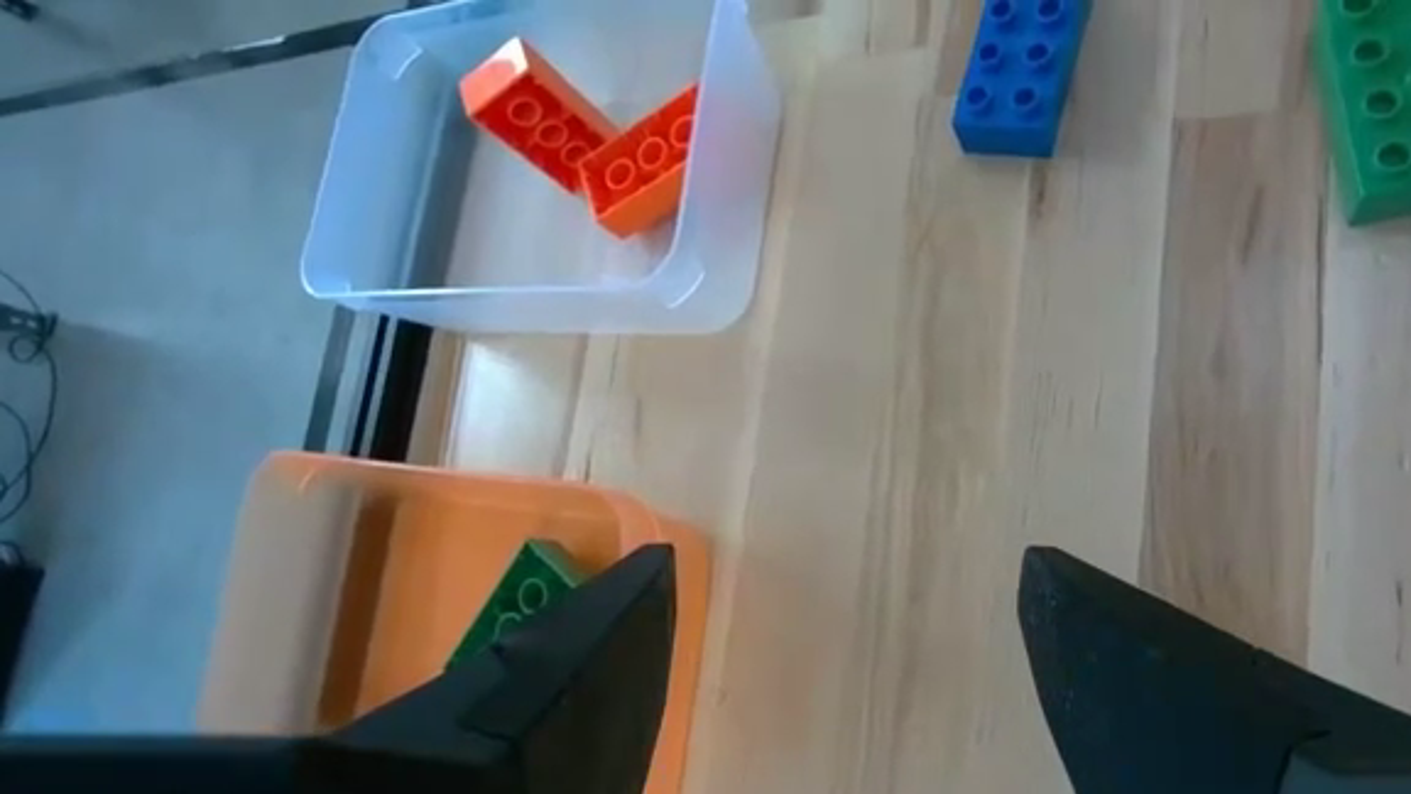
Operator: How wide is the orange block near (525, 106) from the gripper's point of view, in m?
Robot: Around 0.035m across.
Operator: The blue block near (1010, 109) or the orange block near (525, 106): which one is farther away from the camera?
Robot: That would be the orange block.
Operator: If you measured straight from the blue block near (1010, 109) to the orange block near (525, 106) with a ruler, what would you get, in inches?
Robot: Straight line: 7.2in.
